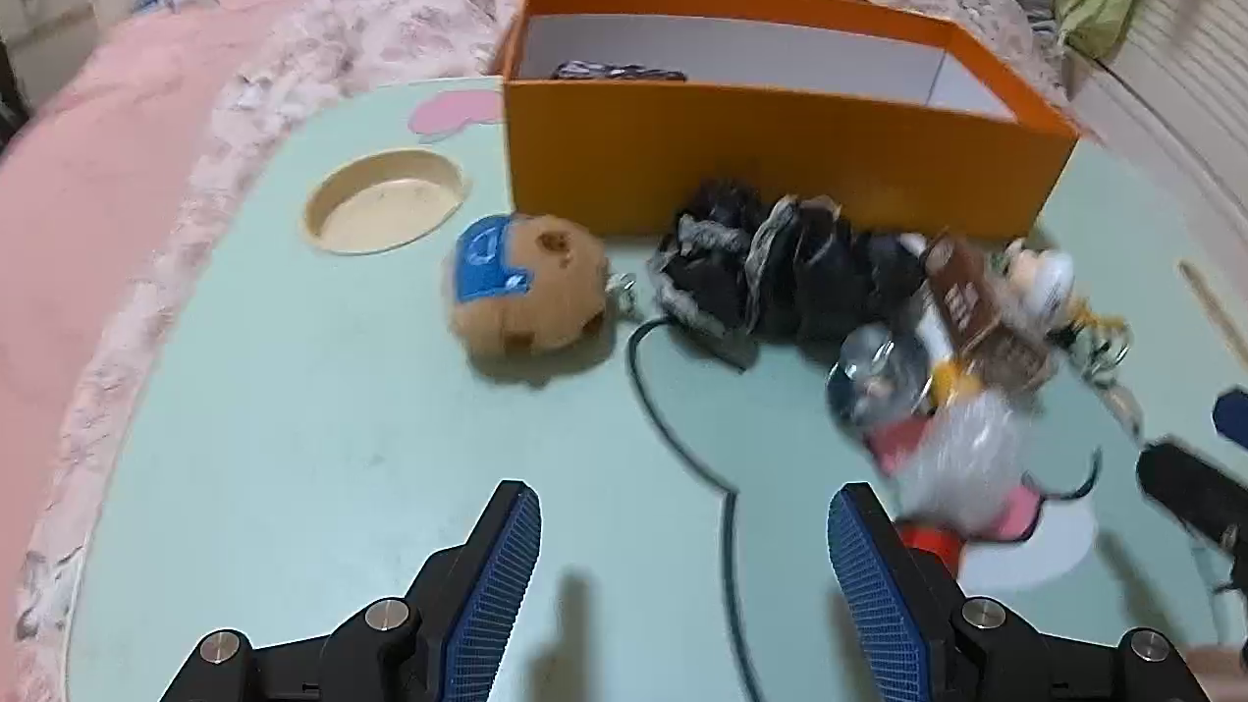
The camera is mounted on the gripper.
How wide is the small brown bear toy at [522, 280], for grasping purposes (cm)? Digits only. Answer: 5.0
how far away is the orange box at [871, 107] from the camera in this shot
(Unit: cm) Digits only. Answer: 19.3
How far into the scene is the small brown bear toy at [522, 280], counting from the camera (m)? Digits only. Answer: 0.171
